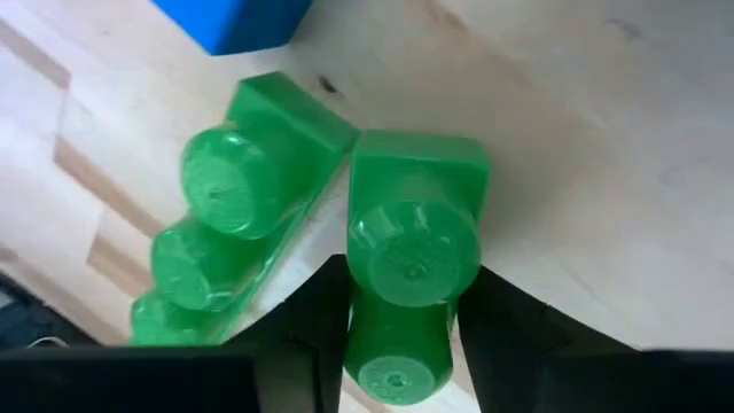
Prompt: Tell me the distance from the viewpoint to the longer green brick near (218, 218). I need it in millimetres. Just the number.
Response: 90

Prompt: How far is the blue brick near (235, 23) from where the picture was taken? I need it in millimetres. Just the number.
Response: 71

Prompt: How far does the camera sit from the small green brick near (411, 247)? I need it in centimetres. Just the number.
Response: 7.2

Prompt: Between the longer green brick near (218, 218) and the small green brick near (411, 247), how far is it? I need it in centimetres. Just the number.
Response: 4.8

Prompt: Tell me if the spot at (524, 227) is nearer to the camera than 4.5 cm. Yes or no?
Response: no

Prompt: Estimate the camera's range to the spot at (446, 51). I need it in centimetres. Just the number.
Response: 8.9

